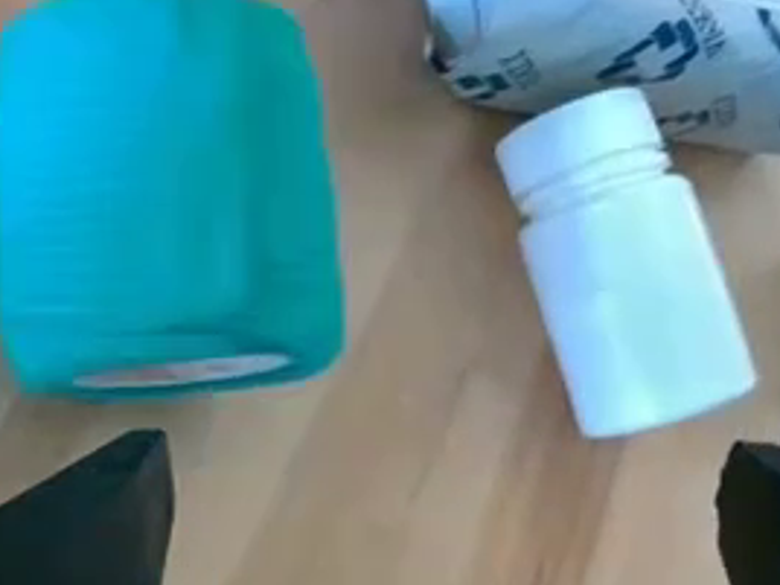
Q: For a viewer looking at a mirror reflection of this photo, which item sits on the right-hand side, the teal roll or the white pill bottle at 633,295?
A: the teal roll
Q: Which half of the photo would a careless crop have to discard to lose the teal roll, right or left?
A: left
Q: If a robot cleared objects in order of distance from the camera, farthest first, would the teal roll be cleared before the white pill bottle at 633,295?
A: no
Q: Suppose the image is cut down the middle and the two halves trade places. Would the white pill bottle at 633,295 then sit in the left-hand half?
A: yes
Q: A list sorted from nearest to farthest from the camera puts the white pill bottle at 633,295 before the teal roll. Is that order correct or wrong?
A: wrong
